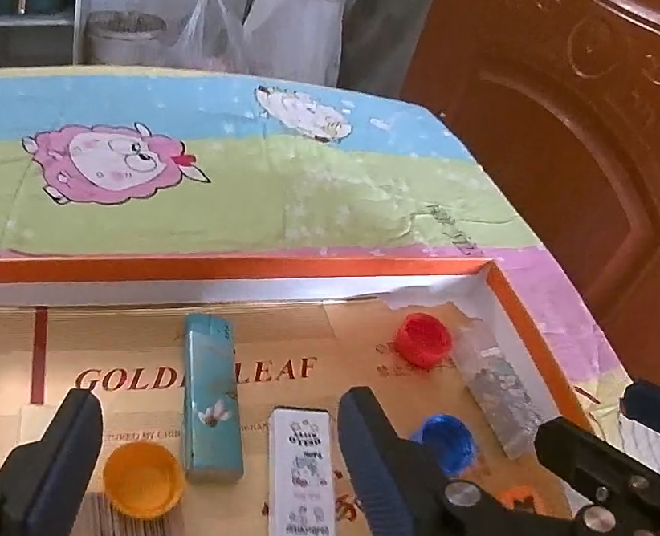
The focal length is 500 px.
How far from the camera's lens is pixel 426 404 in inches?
9.46

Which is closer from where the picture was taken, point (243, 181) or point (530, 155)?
point (243, 181)

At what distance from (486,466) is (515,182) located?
627mm

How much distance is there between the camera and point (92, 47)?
54.44 inches

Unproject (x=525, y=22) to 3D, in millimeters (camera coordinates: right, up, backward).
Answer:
(340, 390, -694)

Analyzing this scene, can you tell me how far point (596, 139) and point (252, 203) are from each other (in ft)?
1.75

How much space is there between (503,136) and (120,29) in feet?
4.53

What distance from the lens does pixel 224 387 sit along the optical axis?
19.9cm

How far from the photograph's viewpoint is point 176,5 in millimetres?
1628

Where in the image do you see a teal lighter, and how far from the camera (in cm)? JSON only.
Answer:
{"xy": [213, 398], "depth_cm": 19.3}

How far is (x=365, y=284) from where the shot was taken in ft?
0.90

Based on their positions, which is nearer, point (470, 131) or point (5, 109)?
point (5, 109)

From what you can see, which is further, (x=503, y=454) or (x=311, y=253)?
(x=311, y=253)

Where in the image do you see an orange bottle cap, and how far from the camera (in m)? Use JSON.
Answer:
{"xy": [143, 479], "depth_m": 0.159}

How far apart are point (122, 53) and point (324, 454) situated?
1582mm

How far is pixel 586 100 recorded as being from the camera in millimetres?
612

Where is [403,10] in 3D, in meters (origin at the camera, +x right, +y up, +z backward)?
(0.255, 0.769, -1.340)

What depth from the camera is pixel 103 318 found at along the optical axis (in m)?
0.22

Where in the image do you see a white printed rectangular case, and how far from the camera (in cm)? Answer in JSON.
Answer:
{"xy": [303, 498], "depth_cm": 17.2}

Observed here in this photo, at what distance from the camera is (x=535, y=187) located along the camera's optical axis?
72.0 centimetres
